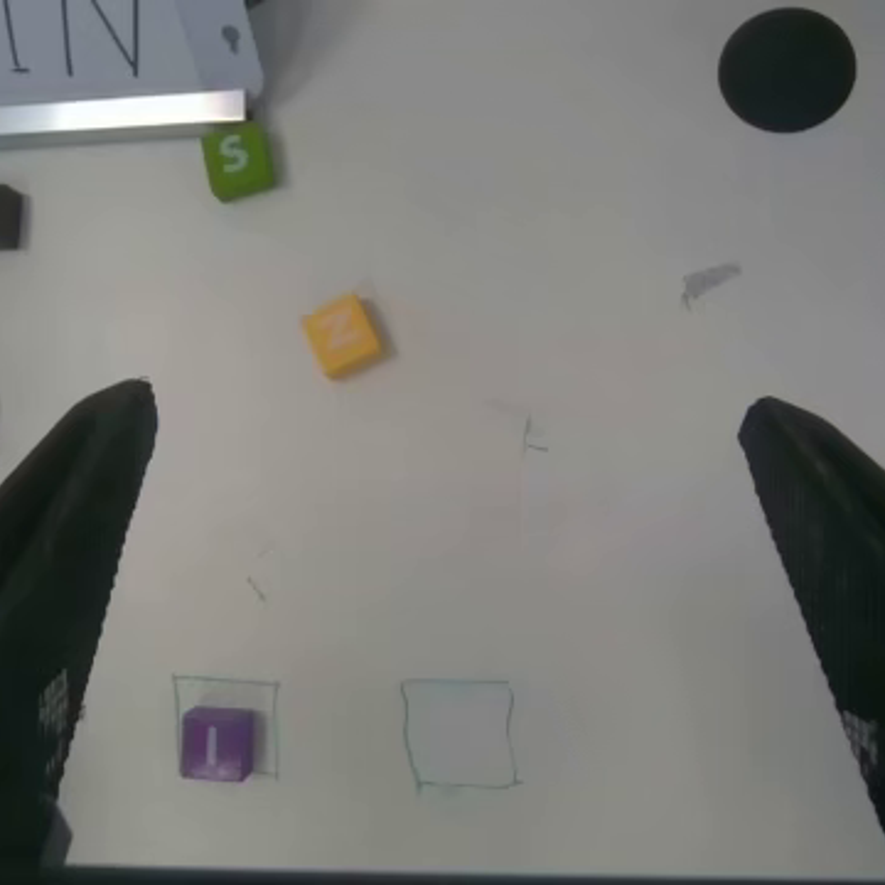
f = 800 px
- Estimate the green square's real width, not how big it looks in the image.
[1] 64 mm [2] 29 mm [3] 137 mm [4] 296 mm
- 2
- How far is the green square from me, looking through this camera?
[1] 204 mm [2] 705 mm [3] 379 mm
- 3
